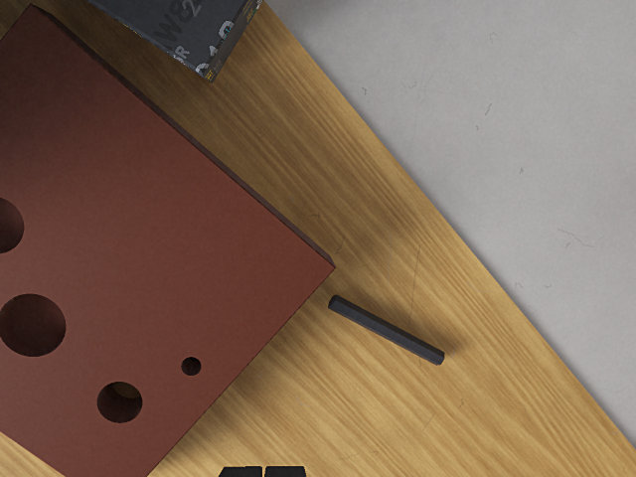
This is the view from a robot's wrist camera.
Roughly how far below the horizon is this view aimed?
Around 78 deg.

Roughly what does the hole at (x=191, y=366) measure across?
Around 0.006 metres.

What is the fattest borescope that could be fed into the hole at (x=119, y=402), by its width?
Around 0.014 metres.

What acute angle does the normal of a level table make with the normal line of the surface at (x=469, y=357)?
Around 0 deg.

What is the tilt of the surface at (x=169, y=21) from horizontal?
Around 0 deg.

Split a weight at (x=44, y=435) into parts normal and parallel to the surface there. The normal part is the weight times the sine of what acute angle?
Around 90 deg.

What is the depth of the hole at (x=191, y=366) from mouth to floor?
Around 0.013 metres.

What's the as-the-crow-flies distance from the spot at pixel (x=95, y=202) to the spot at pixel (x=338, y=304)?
Around 0.083 metres.

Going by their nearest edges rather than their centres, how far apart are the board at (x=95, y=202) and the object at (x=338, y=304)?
Around 0.010 metres.

